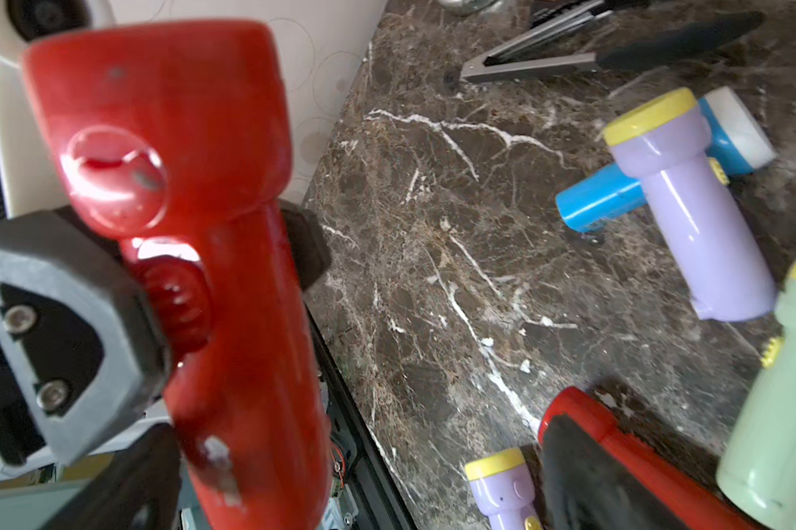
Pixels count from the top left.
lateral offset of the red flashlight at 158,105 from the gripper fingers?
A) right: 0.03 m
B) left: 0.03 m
B)
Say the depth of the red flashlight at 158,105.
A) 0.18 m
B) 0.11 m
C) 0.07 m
C)
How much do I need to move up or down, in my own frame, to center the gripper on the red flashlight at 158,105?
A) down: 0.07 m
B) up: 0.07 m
B)
